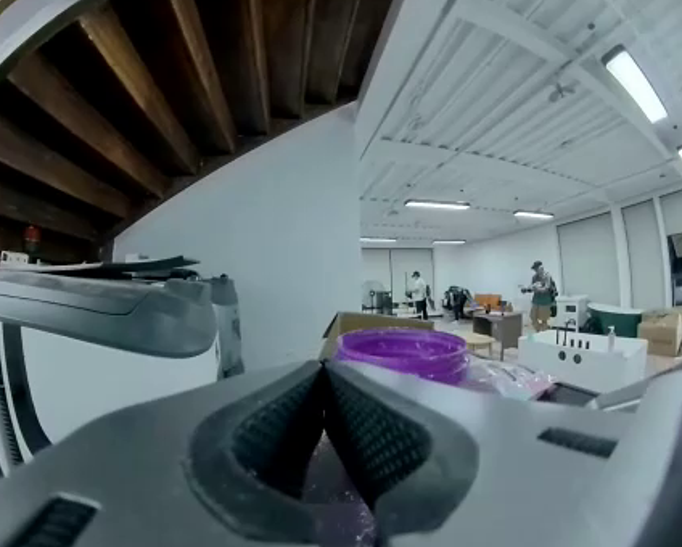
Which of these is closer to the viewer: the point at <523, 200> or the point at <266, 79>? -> point at <266, 79>
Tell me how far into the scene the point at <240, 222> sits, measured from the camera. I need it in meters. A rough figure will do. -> 1.5
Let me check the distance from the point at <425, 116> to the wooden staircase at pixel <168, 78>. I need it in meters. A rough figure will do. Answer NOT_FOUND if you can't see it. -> 2.2
